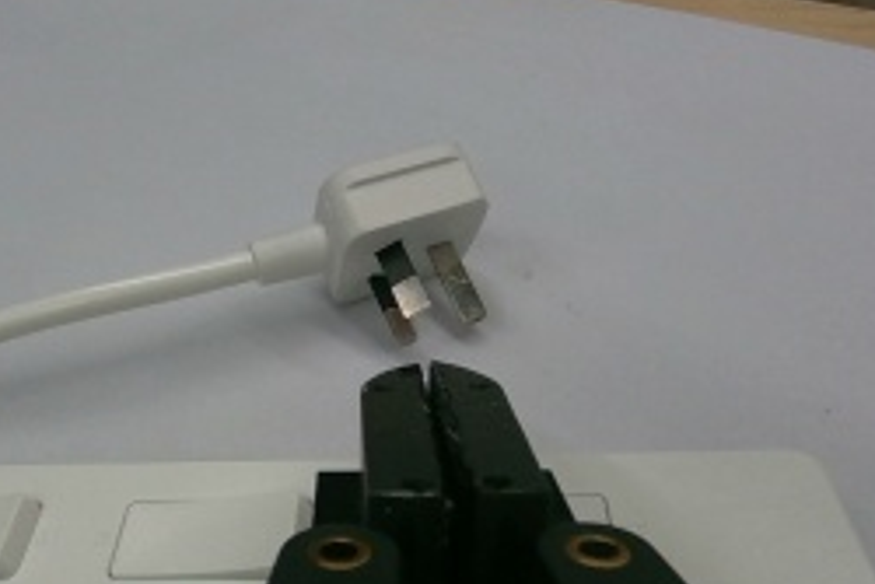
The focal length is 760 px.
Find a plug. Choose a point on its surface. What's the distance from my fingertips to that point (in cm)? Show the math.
Where the fingertips would meet: at (419, 425), depth ~ 11.2 cm
Plug: at (400, 215), depth ~ 16.0 cm
Ahead = object depth - fingertip depth = 16.0 - 11.2 = 4.8 cm
Right of the fingertips ~ 0.0 cm
Down from the fingertips ~ -4.1 cm
Straight-line distance = sqrt(ahead**2 + right**2 + down**2) = sqrt(4.8**2 + 0.0**2 + (-4.1)**2) = 6.3 cm
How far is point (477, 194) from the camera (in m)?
0.17
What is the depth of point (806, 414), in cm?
15.2
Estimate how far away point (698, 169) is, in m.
0.22
